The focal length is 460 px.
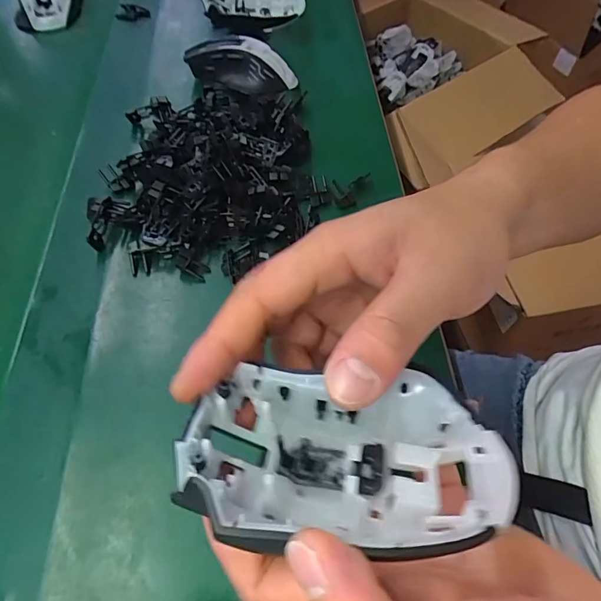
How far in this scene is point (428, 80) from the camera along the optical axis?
1.07m

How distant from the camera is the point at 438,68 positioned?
1078 millimetres

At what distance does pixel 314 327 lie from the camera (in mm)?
235

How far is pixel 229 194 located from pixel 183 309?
4.10 inches

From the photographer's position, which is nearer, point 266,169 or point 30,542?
point 30,542

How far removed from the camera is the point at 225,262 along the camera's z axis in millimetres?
353

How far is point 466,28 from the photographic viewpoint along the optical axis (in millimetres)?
1211

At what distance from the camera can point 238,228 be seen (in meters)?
0.36

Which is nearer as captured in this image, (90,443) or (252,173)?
(90,443)

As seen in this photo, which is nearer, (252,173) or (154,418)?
(154,418)

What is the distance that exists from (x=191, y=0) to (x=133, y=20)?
3.01 inches

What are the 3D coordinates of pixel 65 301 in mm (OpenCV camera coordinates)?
(-171, 1, 332)

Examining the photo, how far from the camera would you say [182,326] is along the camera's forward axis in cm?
32.8

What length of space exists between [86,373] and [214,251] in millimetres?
130

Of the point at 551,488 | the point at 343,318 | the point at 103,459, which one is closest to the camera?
the point at 343,318

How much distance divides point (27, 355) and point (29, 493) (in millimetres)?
94

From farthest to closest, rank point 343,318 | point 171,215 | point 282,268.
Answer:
point 171,215, point 343,318, point 282,268

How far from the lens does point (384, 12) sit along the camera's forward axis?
1.14 m

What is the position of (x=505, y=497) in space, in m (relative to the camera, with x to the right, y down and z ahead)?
(0.069, 0.067, 0.155)

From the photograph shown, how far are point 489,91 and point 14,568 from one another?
1225 mm

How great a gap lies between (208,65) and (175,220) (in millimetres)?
183

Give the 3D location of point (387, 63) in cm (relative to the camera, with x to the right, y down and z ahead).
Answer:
(22.1, -59.7, 115.3)

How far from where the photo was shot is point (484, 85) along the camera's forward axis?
1069 mm
